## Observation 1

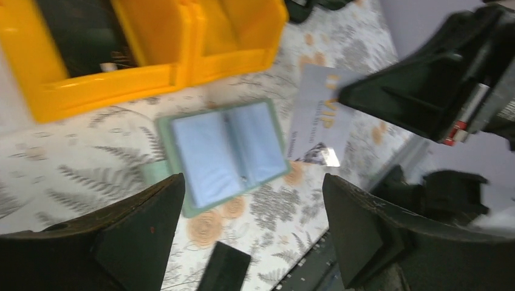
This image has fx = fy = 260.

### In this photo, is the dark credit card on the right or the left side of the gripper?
Left.

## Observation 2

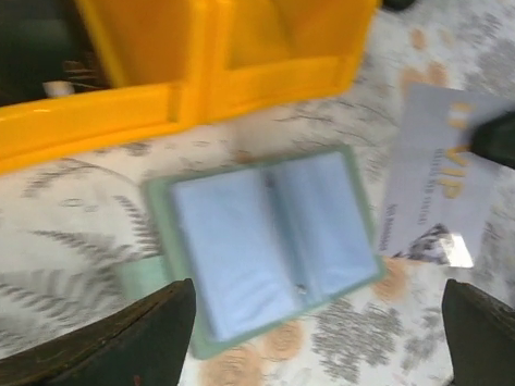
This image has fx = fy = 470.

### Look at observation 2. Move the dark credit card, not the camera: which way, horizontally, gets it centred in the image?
Right.

